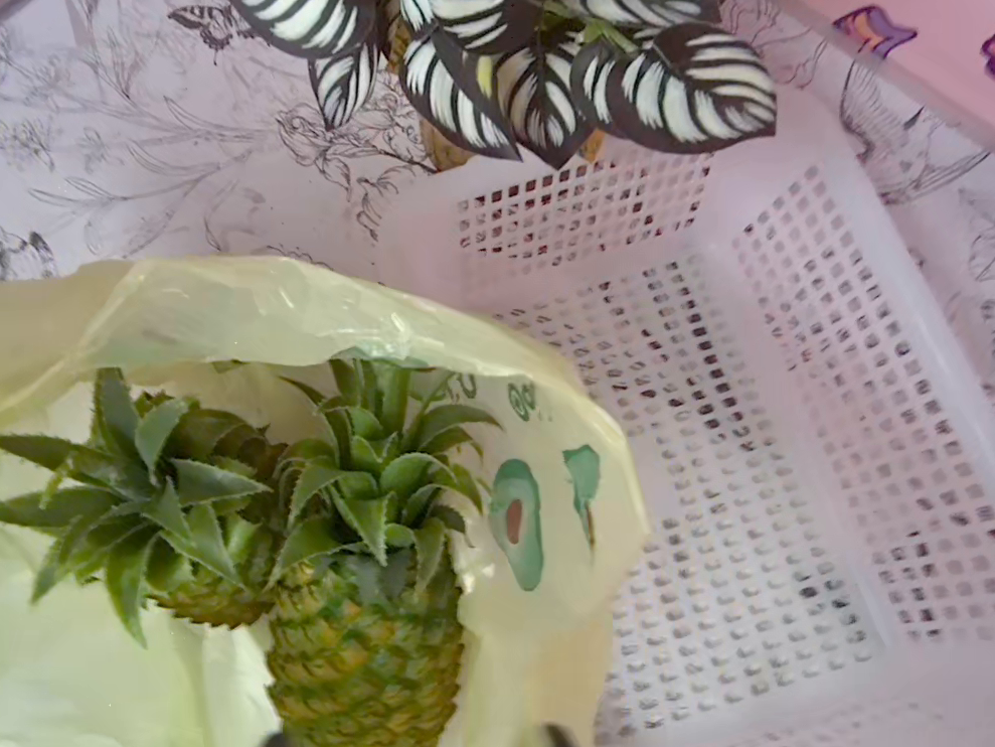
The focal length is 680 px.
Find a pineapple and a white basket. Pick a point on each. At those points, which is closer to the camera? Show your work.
Pineapple: at (156, 507), depth ≈ 25.0 cm
White basket: at (866, 688), depth ≈ 38.7 cm
Comparison: 25.0 < 38.7
Closer: pineapple
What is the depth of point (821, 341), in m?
0.407
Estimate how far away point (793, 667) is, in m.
0.398
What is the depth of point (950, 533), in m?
0.357
